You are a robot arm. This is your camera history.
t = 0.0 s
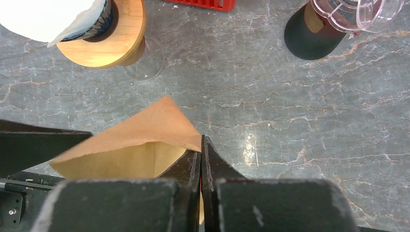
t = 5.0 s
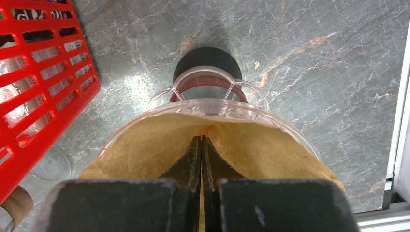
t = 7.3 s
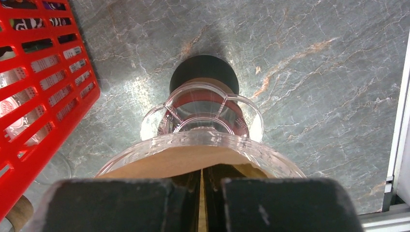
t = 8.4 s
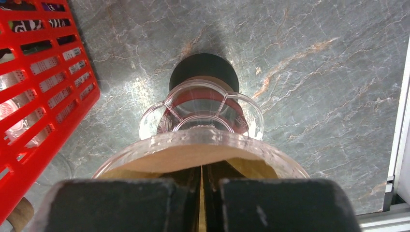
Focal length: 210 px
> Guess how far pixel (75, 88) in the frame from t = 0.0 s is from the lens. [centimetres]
40.7cm.
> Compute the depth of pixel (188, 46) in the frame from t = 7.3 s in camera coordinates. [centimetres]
25.9cm.
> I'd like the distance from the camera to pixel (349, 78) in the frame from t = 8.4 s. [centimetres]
27.5cm.
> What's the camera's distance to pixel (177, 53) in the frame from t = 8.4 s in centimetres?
26.1cm.
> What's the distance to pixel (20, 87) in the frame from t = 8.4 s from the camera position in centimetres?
14.7cm.
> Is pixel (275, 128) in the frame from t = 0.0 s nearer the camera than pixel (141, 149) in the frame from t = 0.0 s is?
No.
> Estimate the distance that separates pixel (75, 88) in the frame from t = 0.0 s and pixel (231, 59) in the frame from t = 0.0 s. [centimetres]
30.7cm.
